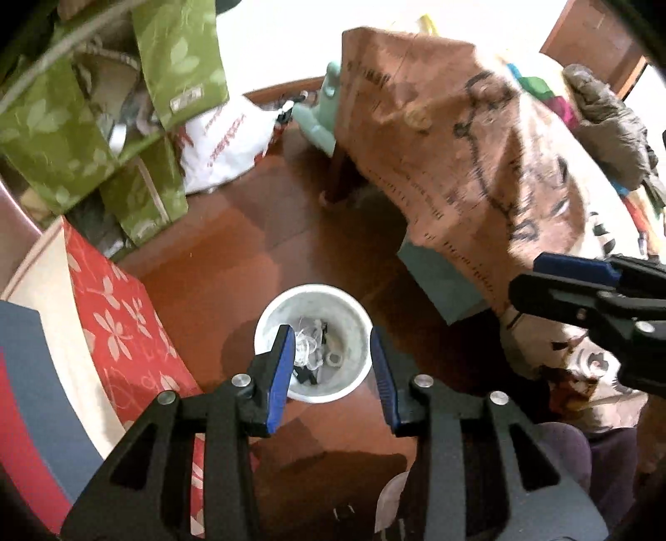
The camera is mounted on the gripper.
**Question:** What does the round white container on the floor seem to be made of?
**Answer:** It seems to be made of plastic.

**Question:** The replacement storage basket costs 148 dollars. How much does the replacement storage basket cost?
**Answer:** The replacement storage basket costs 148 dollars.

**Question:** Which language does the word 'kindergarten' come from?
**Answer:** The word 'kindergarten' comes from German.

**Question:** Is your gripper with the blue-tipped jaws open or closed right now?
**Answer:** It's open.

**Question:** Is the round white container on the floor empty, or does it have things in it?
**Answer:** It has things in it.

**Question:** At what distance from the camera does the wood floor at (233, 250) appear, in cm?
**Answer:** Roughly 60.6 cm

